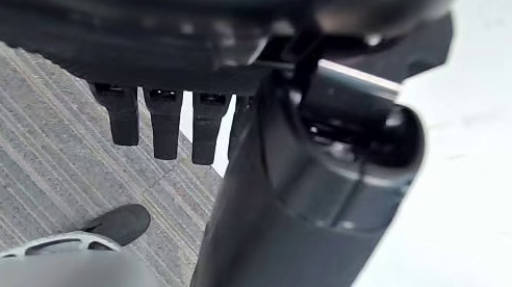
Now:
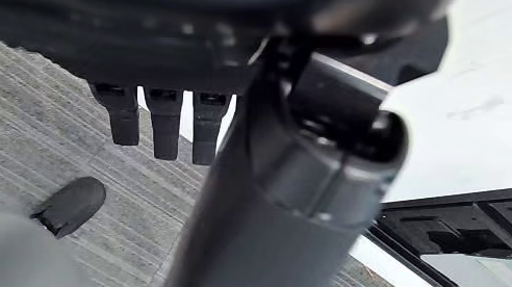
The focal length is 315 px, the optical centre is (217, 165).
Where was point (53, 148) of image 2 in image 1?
[115, 171]
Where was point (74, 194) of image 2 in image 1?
[122, 218]
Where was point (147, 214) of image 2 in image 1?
[180, 253]
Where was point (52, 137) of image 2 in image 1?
[117, 162]
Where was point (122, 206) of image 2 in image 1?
[160, 239]
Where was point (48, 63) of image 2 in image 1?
hidden
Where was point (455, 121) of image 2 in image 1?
[511, 239]
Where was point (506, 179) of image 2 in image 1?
out of view
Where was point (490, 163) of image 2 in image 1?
out of view
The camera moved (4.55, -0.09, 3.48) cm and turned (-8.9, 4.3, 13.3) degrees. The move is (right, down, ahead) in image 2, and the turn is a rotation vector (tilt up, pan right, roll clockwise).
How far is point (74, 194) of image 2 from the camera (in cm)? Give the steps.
Same point in image 1: (122, 218)
Lens distortion: small
Corrected for the turn = (122, 218) rotated by (8.9, -4.3, -13.3) degrees = (107, 193)
Disparity in x = 107 - 74 = 33 px
Pixels from centre = 107 - 217 = -110 px
Depth = (focal length × move right - pixels from centre × move ahead) / disparity = (315 × 4.55 - (-110) × 3.48) / 33 = (1433.25 - (-382.8)) / 33 = 1816.05 / 33 = 55.0 cm
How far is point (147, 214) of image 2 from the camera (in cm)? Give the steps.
Same point in image 1: (180, 253)
Lens distortion: small
Corrected for the turn = (180, 253) rotated by (8.9, -4.3, -13.3) degrees = (173, 212)
Disparity in x = 173 - 147 = 26 px
Pixels from centre = 173 - 217 = -44 px
Depth = (focal length × move right - pixels from centre × move ahead) / disparity = (315 × 4.55 - (-44) × 3.48) / 26 = (1433.25 - (-153.12)) / 26 = 1586.37 / 26 = 61.0 cm
